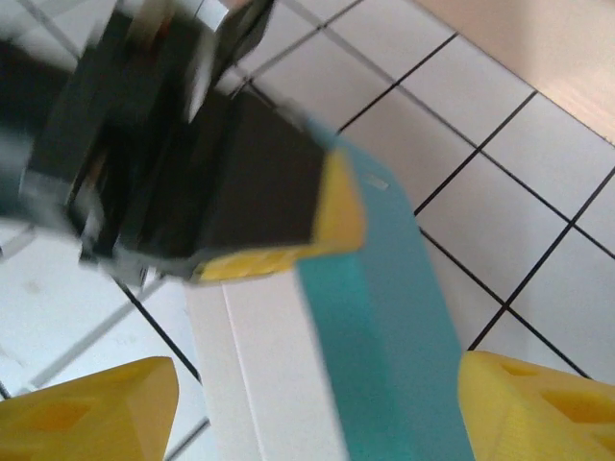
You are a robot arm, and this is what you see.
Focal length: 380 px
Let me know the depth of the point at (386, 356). 13.4 cm
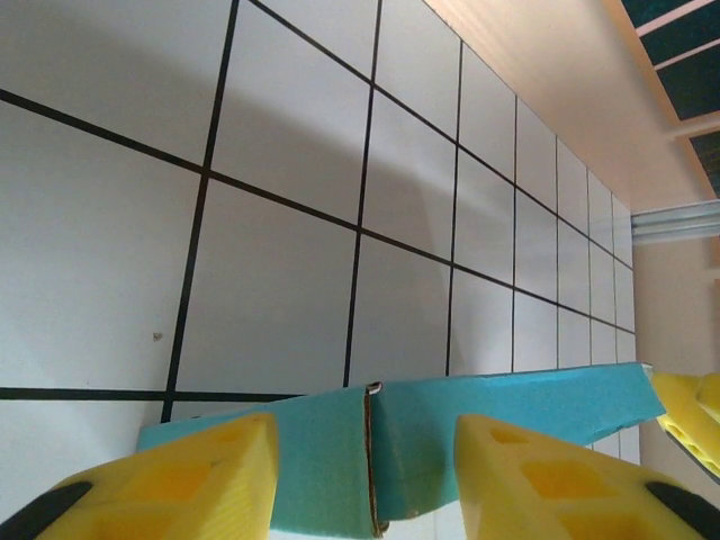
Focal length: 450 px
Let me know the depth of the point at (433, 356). 31.3 cm
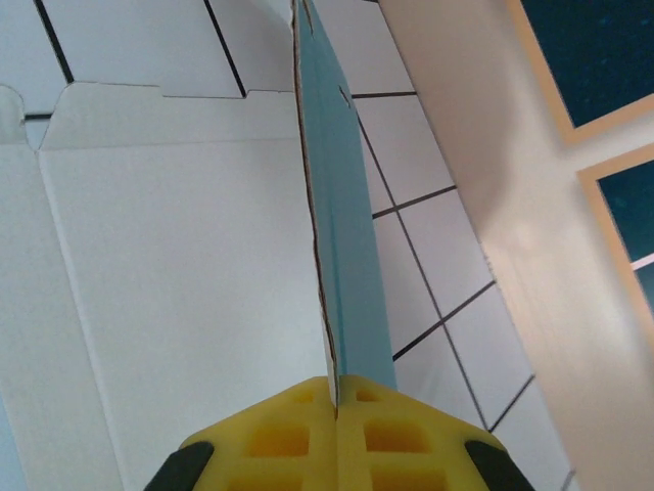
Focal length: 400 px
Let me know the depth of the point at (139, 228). 20.5 cm
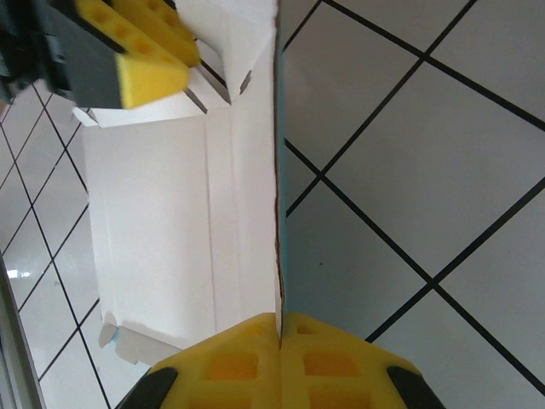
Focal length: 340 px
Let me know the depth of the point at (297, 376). 6.0 cm
